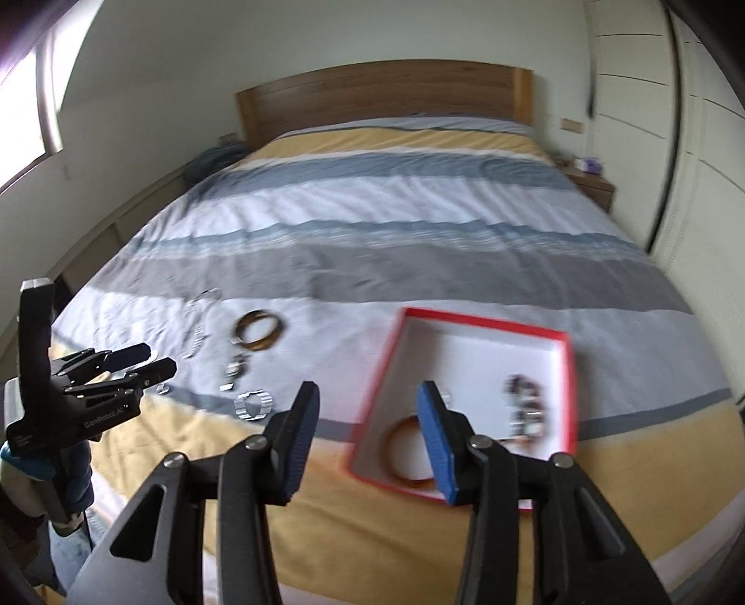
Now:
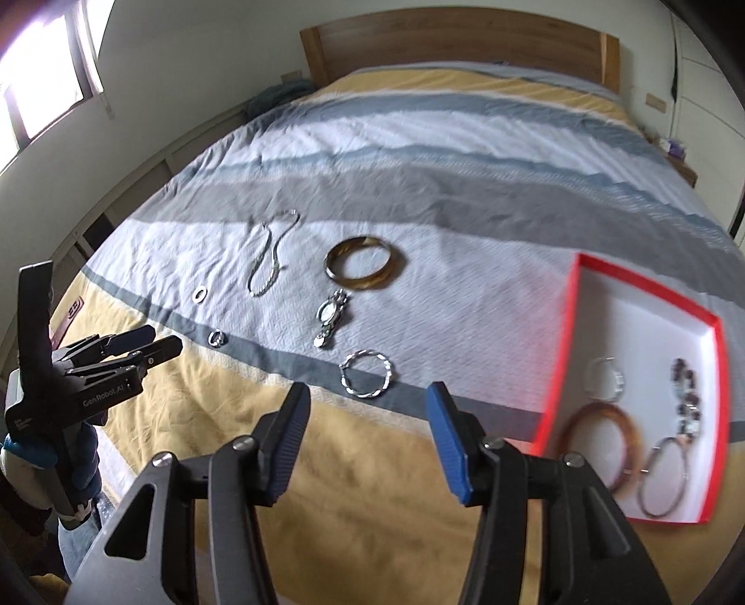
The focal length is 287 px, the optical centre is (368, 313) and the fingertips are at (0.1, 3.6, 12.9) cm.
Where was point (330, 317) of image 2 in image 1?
[234, 370]
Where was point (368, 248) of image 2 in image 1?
[262, 319]
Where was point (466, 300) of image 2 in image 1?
[323, 351]
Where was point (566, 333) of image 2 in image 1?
[380, 371]
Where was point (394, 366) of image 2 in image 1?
[273, 399]
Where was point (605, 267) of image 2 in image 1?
[431, 313]
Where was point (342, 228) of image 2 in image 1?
[246, 304]
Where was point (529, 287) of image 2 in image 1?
[371, 337]
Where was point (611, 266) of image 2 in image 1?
[437, 312]
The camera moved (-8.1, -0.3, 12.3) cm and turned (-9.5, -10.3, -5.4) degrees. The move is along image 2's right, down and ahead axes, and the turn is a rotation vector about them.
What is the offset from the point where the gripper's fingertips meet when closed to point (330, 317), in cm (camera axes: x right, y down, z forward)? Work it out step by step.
Same point in image 1: (234, 370)
Lens distortion: too large to triangulate
Depth by eye: about 25.3 cm
Right of the camera = (x - centre x) * depth / focal length = (330 - 368) * 25.3 / 287 = -3.3 cm
Down from the camera = (y - centre y) * depth / focal length = (317 - 313) * 25.3 / 287 = 0.4 cm
From the fingertips = (right, down, depth) - fingertips = (-3.3, 0.4, 25.3) - (0.1, 3.6, 12.9) = (-3.4, -3.2, 12.4) cm
Is that point where the fingertips would close? no
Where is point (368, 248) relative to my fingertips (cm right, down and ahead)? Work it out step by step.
Same point in image 1: (262, 319)
Lens distortion: too large to triangulate
Depth by eye: about 30.9 cm
Right of the camera: about 0.0 cm
Down from the camera: about -7.2 cm
From the fingertips = (right, down, depth) - fingertips = (0.0, -7.2, 30.9) - (0.1, 3.6, 12.9) = (-0.1, -10.8, 18.0) cm
Is that point where the fingertips would close? no
